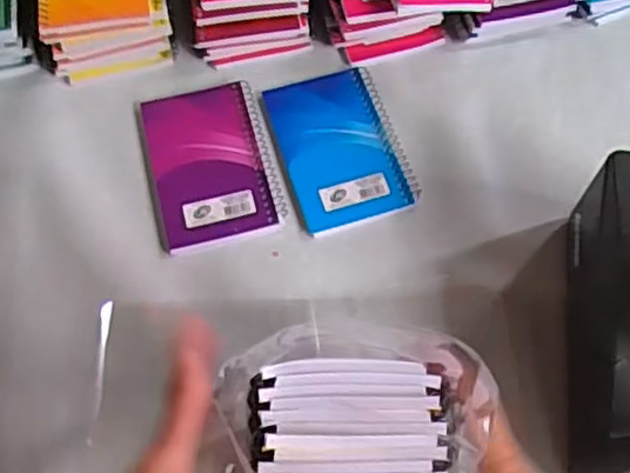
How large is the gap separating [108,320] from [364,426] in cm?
21.8

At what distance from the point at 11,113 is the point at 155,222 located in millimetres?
157

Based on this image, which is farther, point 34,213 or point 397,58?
point 397,58

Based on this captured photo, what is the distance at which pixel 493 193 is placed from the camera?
0.565 metres

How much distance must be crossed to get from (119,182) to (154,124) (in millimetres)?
57

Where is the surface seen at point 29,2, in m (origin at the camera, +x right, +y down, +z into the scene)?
(-0.221, -0.181, 0.601)

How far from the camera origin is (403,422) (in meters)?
0.361

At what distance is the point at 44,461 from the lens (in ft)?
1.589

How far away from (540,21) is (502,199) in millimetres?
171

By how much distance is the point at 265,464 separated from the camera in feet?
1.149

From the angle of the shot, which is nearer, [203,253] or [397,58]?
[203,253]

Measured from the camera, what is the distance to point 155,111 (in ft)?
1.981

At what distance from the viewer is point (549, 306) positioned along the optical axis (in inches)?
20.45

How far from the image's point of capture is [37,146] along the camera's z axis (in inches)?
23.31

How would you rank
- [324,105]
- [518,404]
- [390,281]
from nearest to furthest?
[518,404] < [390,281] < [324,105]

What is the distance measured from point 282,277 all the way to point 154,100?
0.183m

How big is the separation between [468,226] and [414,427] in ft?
0.746

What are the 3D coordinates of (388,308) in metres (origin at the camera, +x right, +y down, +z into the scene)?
(0.052, 0.051, 0.534)

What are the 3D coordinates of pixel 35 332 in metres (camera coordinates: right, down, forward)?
(-0.188, 0.065, 0.523)

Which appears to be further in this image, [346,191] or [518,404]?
[346,191]

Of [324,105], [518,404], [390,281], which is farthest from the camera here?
[324,105]

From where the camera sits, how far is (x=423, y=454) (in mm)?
353

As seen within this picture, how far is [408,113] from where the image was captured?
1.955ft
